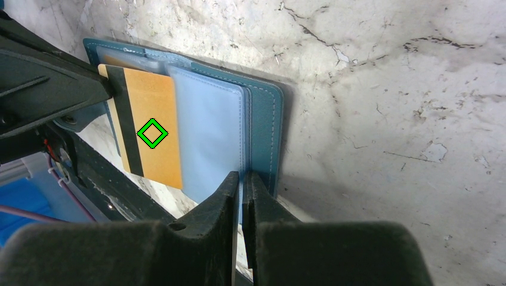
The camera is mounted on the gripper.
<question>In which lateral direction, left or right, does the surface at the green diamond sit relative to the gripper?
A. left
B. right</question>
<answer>A. left</answer>
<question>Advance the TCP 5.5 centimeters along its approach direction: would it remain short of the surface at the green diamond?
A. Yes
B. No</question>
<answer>B. No</answer>
